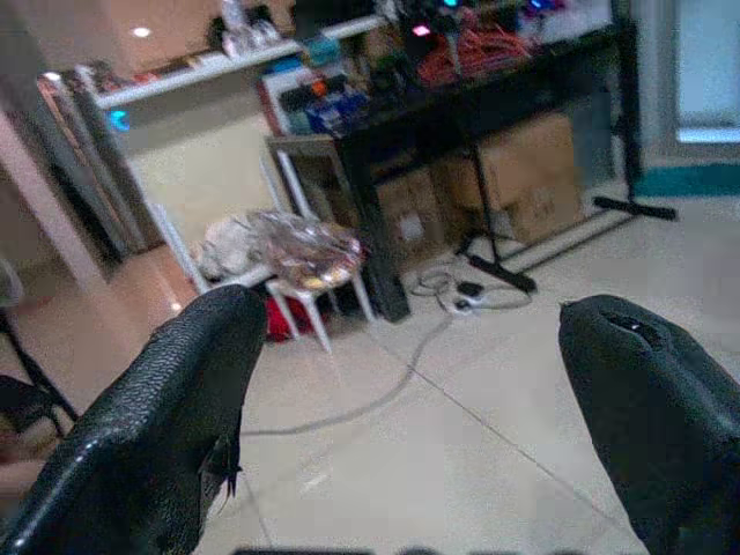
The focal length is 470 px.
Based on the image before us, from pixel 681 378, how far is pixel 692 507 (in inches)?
0.66

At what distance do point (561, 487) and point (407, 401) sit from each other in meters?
0.45

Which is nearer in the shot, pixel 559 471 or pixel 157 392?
pixel 157 392

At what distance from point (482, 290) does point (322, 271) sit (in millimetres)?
532

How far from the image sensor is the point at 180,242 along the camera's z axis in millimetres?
1600

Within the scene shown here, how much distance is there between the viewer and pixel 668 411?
67mm

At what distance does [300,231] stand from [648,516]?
54.83 inches

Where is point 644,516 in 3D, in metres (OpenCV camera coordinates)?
(0.043, 0.039, 0.076)

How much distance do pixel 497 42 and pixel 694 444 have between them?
5.073 feet

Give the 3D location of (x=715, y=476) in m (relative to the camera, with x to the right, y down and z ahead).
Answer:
(0.044, 0.026, 0.061)

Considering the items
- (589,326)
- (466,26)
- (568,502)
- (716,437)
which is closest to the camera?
(716,437)

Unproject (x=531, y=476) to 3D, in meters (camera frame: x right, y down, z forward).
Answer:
(0.326, 0.421, 0.992)

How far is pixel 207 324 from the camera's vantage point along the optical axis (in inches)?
3.07

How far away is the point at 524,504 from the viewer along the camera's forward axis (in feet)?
3.11

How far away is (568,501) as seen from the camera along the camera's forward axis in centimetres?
93.0

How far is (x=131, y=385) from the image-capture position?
0.07 metres

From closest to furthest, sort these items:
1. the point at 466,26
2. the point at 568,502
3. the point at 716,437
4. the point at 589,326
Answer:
the point at 716,437 → the point at 589,326 → the point at 568,502 → the point at 466,26

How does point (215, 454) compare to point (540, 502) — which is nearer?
point (215, 454)

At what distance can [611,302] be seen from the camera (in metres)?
0.09

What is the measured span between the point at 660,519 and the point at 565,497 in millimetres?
1013

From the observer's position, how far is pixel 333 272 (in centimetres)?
149.6

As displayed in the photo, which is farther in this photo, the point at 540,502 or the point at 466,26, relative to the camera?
the point at 466,26

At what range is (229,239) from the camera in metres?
1.74
